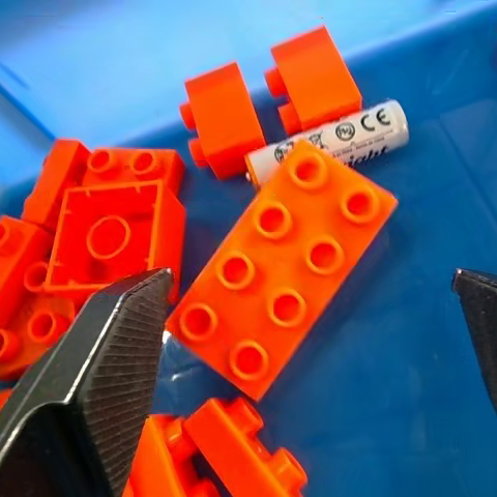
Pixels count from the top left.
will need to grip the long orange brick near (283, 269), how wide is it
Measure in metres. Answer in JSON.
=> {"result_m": 0.031}
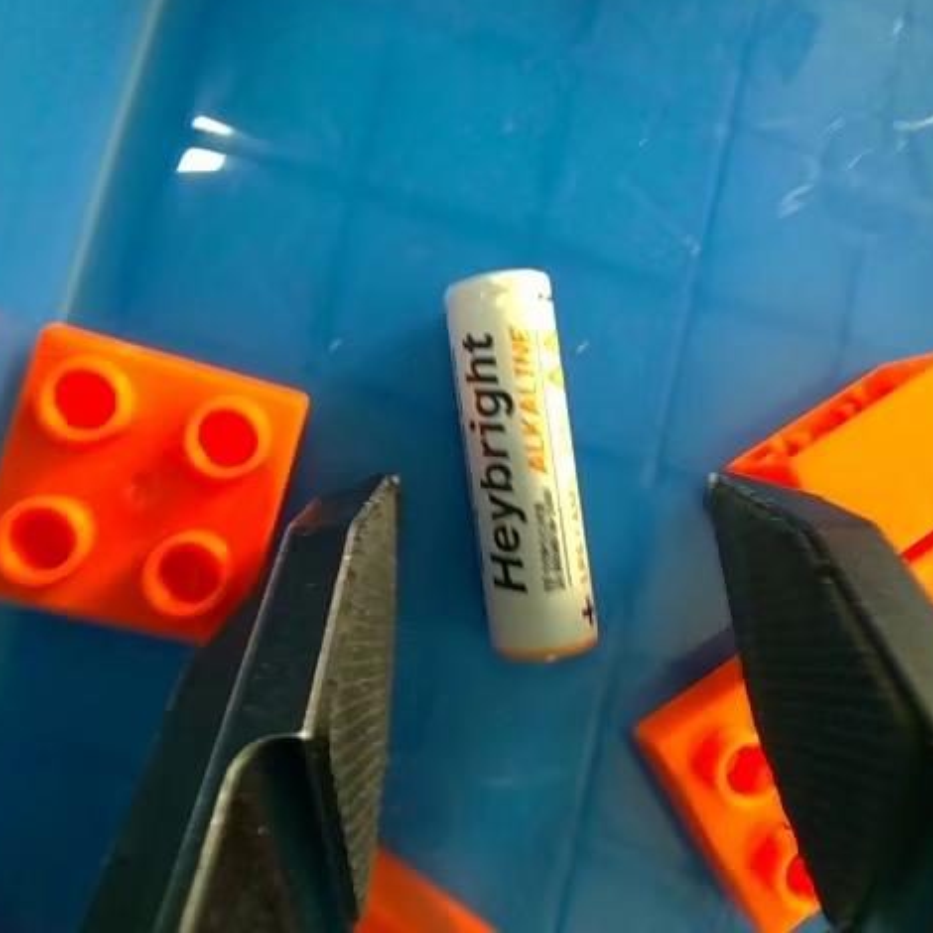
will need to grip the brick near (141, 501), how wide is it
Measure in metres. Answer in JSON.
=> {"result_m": 0.030}
